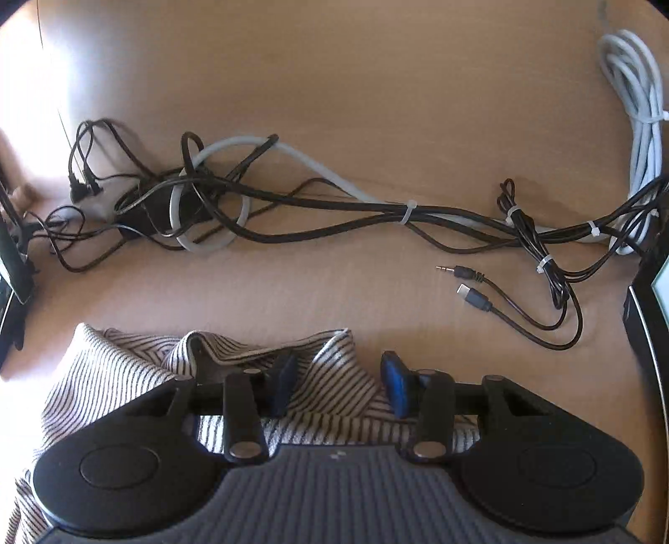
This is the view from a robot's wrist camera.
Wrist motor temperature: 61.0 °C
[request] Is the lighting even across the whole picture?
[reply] No, the left side is noticeably brighter, with a glare near the upper left.
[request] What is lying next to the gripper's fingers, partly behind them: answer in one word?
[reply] Cloth
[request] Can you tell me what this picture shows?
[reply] A black gripper with blue-tipped fingers is held over a striped cloth on a light wood-coloured surface, with a tangle of black and white cables beyond it.
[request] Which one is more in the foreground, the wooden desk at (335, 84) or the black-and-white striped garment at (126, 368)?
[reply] the black-and-white striped garment
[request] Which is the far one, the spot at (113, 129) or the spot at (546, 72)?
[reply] the spot at (113, 129)
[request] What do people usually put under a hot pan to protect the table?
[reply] A trivet
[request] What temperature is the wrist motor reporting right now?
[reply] The wrist motor is reporting 61.0 °C.
